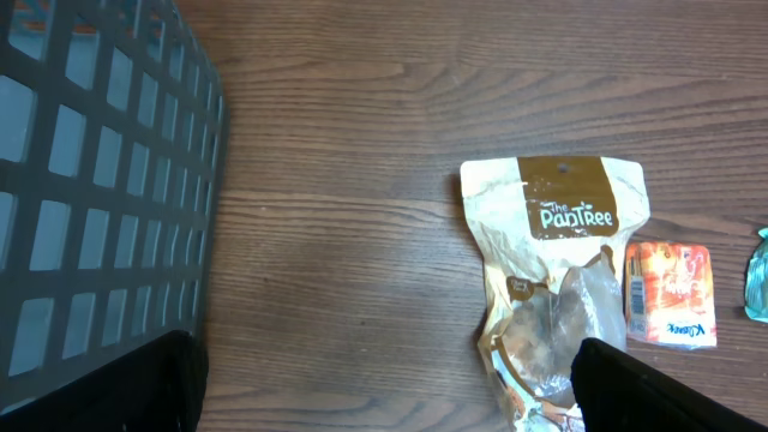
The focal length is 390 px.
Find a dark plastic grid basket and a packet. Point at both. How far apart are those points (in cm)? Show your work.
Dark plastic grid basket: pixel (115, 114), depth ≈ 17.6 cm
Packet: pixel (670, 295), depth ≈ 28.9 cm
Offset across the image ≈ 35.2 cm
Depth offset = 28.9 - 17.6 = 11.3 cm
Distance = √(offset across the image² + depth offset²) = √(35.2² + 11.3²) = 37.0 cm
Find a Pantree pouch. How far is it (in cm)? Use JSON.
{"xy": [556, 209], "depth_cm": 28.1}
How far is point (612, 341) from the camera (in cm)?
27.3
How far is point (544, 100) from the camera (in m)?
0.339
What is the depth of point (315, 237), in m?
0.330
